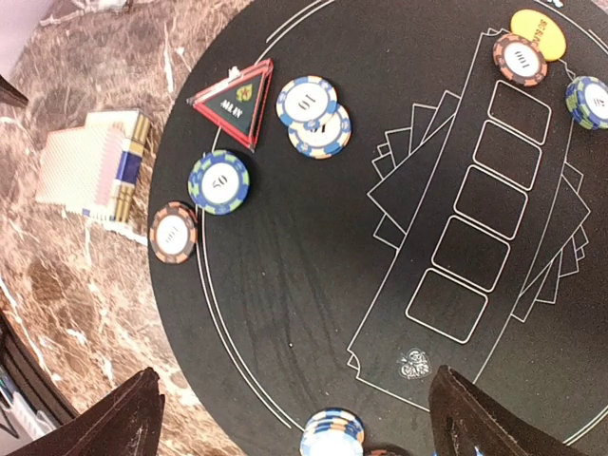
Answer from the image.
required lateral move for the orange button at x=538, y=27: right
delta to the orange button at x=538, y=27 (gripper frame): right: 7.4 inches, up: 6.1 inches, forward: 6.3 inches
